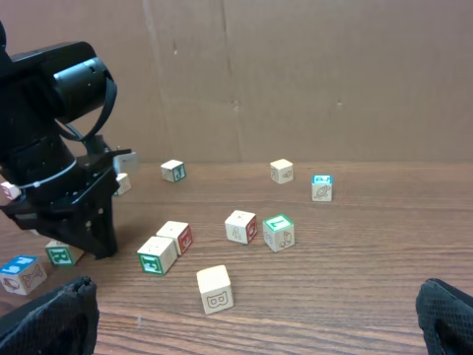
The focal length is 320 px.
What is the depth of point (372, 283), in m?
0.333
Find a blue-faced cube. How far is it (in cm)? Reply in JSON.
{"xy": [22, 274], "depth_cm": 35.1}
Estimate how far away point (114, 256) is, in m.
0.408
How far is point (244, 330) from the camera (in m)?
0.295
